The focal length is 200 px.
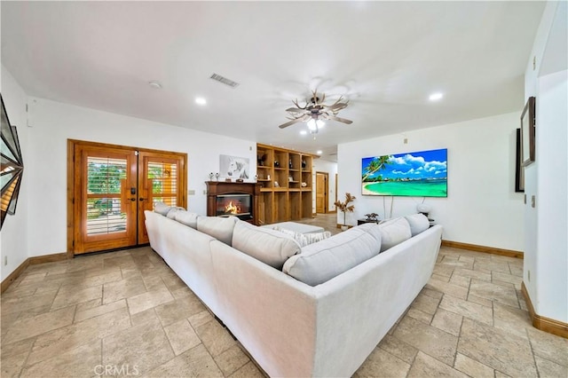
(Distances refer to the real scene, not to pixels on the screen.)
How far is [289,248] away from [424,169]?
4.53 meters

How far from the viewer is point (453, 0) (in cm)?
147

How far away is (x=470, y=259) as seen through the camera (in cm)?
338

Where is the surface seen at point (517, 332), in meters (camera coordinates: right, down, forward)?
(1.88, 1.15, 1.64)

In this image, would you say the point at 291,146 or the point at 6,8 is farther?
the point at 291,146

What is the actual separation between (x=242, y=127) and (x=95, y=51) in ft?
8.64

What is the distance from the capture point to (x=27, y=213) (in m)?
2.98

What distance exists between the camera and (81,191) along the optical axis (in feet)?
11.3

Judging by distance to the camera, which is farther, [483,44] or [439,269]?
[439,269]

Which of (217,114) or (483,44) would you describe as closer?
(483,44)

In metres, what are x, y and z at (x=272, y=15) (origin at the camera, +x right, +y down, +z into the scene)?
(-0.09, -1.36, 1.61)

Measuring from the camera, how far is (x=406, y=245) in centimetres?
154

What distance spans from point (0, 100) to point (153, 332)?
5.77 ft

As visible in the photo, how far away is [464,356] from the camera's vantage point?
1.40m

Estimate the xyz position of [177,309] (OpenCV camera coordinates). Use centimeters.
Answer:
(-99, 112, 191)

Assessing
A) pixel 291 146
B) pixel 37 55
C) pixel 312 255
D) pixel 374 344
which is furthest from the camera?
pixel 291 146

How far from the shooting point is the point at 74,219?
3.39 metres

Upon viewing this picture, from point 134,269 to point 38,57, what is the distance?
8.60 feet

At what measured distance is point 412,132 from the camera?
15.3ft

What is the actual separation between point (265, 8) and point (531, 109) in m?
2.53

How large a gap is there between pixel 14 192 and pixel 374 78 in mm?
3327

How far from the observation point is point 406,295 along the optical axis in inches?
67.9

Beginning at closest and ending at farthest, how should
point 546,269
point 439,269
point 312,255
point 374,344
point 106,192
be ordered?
point 312,255
point 374,344
point 546,269
point 439,269
point 106,192
